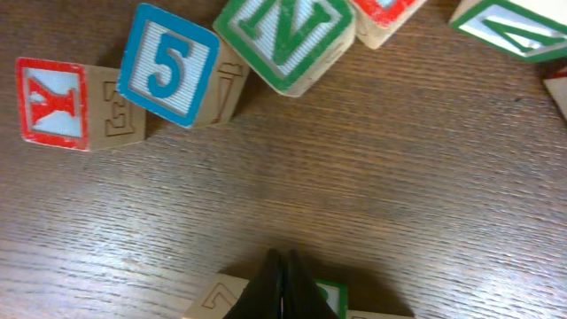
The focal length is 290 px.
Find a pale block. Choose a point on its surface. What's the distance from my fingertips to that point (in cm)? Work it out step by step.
Where the fingertips would meet: at (280, 264), depth ≈ 9.5 cm
Pale block: at (183, 73), depth ≈ 9.0 cm
Forward = object depth − fingertip depth = 9.0 − 9.5 = -0.5 cm
Right of the fingertips ≈ -3.0 cm
Down from the fingertips ≈ -6.1 cm
Straight-line distance = √(forward² + right² + down²) = √((-0.5)² + (-3.0)² + (-6.1)²) = 6.8 cm
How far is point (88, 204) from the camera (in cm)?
14.5
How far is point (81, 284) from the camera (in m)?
0.156
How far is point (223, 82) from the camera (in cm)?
9.8
